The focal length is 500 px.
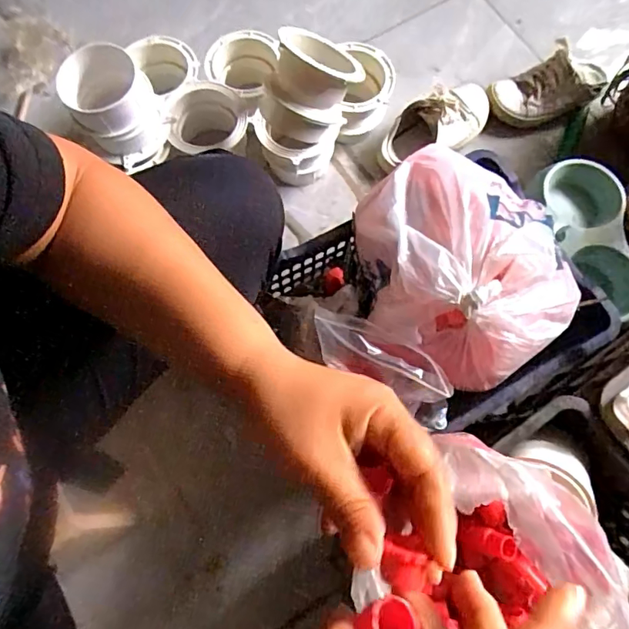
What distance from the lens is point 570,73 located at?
92.2 cm

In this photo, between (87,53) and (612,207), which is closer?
(87,53)

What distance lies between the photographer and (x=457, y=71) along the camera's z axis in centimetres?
97.9

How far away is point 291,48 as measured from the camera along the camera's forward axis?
66.7 centimetres

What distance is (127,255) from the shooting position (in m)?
0.291

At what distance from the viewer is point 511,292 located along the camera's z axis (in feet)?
1.706

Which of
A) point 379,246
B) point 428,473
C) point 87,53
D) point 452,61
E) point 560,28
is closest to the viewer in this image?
point 428,473

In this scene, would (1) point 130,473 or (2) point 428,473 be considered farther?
(1) point 130,473

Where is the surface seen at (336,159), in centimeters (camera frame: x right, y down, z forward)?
(4.0, -28.8, 90.4)

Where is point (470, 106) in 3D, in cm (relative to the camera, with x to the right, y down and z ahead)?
(28.9, -38.6, 90.4)

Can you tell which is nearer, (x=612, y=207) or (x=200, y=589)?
(x=200, y=589)

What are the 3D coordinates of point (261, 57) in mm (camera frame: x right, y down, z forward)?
(-94, -454, 848)

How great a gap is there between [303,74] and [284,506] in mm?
653

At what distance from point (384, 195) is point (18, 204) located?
43.9 centimetres

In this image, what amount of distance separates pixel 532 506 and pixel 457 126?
74.0 cm

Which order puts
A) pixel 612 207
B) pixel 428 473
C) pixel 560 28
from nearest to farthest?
pixel 428 473, pixel 612 207, pixel 560 28

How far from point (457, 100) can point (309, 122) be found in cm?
32.8

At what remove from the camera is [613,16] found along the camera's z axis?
3.866 feet

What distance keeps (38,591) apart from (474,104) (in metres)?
0.941

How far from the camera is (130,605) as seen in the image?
723 mm

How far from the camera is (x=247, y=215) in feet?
1.453

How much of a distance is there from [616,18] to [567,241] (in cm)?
78.1

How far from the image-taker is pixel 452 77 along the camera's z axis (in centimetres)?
98.5
